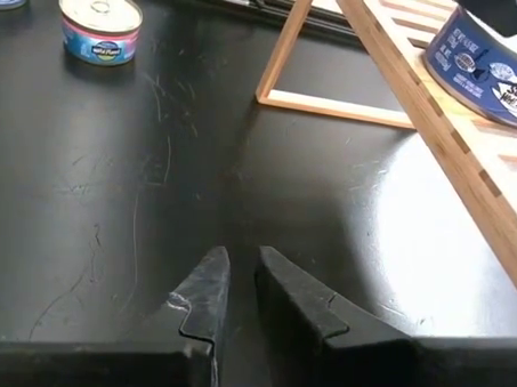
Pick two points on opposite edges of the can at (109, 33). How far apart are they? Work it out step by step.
Actual span ≈ 7.6 cm
Opposite edges: (64, 33), (137, 33)
Apparent span = 137 − 64 = 73 px
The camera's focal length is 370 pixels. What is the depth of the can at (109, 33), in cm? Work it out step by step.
Depth = focal length × actual span ÷ apparent span = 370 × 7.6 ÷ 73 = 38.5 cm
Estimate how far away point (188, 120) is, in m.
0.393
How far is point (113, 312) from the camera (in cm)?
25.2
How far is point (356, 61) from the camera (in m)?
0.597
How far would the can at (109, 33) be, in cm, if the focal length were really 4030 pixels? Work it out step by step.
Depth = focal length × actual span ÷ apparent span = 4030 × 7.6 ÷ 73 = 419.6 cm
